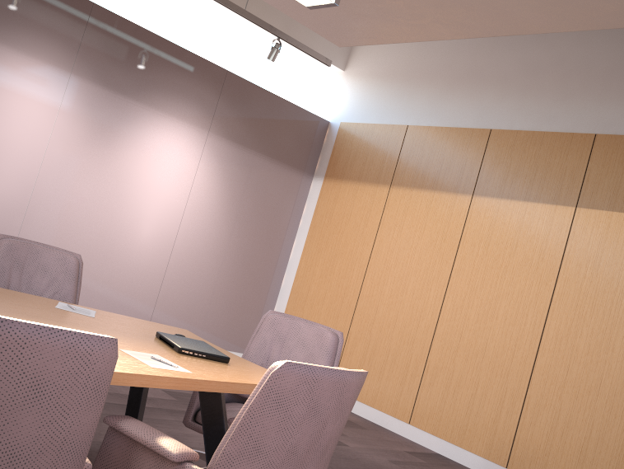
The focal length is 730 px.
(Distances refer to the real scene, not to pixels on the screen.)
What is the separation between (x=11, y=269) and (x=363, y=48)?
5823mm

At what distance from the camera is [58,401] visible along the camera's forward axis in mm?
1486

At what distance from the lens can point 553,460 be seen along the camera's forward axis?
5.74m

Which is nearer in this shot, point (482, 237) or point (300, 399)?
point (300, 399)

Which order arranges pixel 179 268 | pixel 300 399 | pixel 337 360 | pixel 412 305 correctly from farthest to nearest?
pixel 179 268
pixel 412 305
pixel 337 360
pixel 300 399

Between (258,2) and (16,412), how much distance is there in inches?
277

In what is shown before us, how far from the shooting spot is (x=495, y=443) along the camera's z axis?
20.1ft

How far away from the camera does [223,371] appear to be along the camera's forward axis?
279cm

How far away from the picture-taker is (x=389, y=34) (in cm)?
545

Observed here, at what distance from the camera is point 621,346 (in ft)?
18.3

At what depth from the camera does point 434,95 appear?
7.65 m

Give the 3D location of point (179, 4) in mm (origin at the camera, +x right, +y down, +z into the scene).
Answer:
(-1382, -2405, 7654)

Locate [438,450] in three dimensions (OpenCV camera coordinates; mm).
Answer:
(1132, 1931, 6529)

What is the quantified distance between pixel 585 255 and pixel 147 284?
13.9 ft

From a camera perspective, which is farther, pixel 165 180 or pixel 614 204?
pixel 165 180

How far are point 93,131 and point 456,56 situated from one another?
373 centimetres

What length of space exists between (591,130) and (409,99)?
2226 mm

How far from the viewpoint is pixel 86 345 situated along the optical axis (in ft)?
4.89

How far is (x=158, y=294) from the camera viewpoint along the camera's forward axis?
762 centimetres

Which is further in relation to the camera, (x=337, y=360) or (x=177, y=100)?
(x=177, y=100)

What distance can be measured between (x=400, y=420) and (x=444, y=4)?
395 cm

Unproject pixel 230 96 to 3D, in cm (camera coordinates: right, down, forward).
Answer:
(-88, -147, 782)

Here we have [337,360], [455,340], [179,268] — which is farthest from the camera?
[179,268]
